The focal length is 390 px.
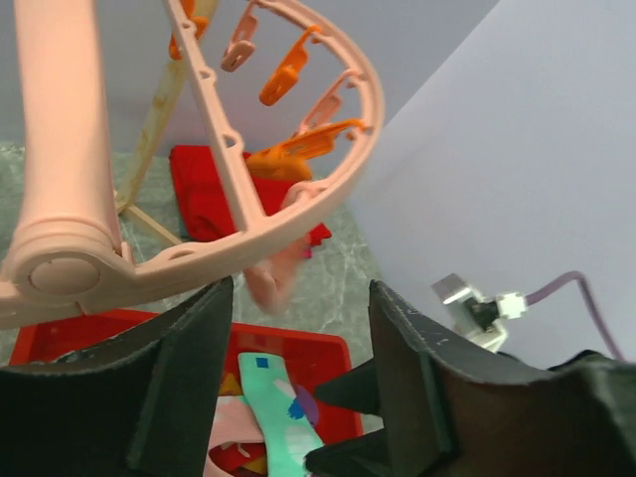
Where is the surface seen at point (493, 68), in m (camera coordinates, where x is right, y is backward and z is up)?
(0.341, -0.743, 0.334)

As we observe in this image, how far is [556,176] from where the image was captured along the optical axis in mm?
671

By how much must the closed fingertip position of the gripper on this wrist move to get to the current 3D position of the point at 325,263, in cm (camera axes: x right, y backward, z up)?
(2.5, -68.5, -3.1)

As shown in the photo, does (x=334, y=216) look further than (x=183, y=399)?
Yes

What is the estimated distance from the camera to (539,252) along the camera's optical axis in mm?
690

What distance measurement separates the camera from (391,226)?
917 mm

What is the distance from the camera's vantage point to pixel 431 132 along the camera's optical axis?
84.0 centimetres

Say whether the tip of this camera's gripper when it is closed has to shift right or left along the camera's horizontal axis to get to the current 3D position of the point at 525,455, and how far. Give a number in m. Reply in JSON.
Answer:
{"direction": "right", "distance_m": 0.031}

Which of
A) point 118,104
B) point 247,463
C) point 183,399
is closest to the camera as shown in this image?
point 183,399

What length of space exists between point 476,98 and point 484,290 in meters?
0.380

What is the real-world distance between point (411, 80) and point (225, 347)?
2.707 feet

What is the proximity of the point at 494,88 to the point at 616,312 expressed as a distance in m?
0.448

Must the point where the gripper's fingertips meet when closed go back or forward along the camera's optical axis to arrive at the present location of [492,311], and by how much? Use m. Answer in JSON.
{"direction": "forward", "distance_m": 0.132}

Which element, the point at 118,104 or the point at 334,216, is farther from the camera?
the point at 334,216

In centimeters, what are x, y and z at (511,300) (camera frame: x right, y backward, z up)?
(13.9, -27.7, -4.3)

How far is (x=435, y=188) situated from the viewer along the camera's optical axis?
834 mm

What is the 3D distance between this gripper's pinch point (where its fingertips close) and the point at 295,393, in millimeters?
493

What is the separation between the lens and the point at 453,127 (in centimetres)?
80.4

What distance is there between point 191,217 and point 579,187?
0.650 meters

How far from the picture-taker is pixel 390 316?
108mm

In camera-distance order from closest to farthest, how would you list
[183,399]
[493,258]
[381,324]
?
[183,399], [381,324], [493,258]

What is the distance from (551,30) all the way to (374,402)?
70.0 centimetres

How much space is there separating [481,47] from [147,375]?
2.858ft

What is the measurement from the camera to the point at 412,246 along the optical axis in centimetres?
87.3

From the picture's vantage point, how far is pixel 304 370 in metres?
0.648

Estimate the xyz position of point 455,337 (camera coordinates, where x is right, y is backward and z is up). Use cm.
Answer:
(3.3, -9.2, -2.3)

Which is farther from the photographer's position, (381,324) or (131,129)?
(131,129)
